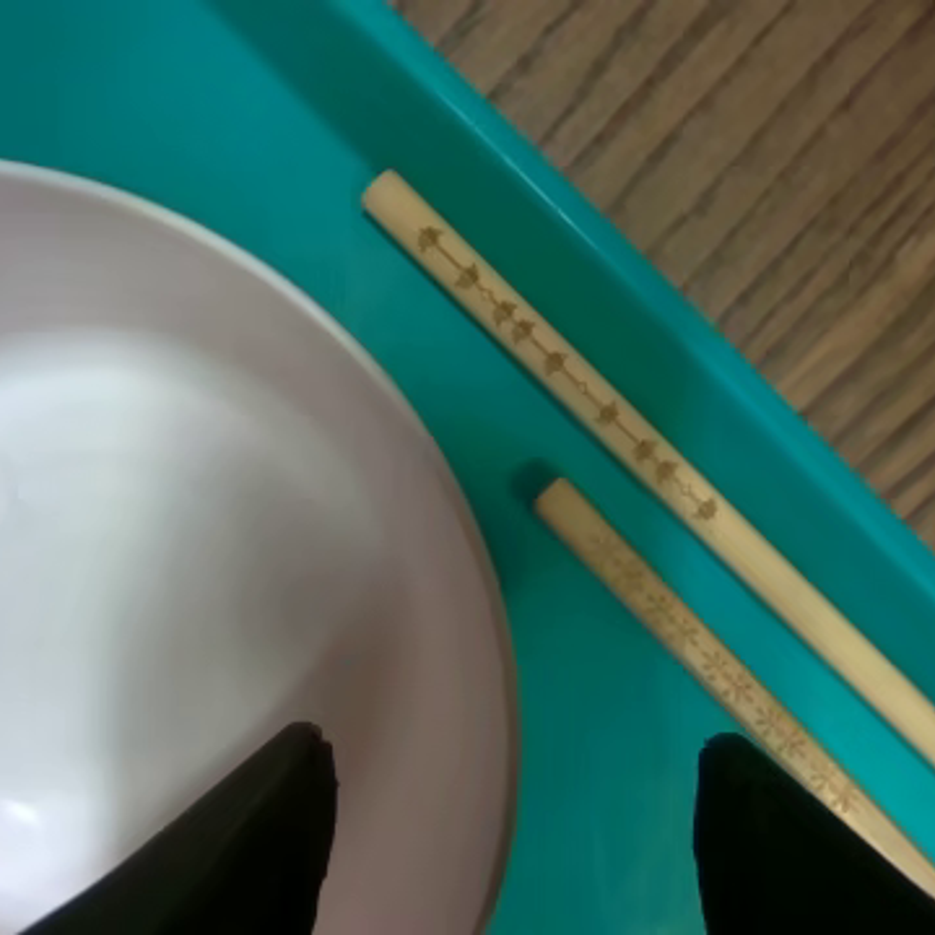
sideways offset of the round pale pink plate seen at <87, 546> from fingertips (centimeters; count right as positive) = -6.2
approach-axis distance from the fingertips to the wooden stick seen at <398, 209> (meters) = 0.062
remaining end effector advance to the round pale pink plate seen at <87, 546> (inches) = 1.3
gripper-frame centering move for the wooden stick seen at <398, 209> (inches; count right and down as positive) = (-0.7, -2.0)
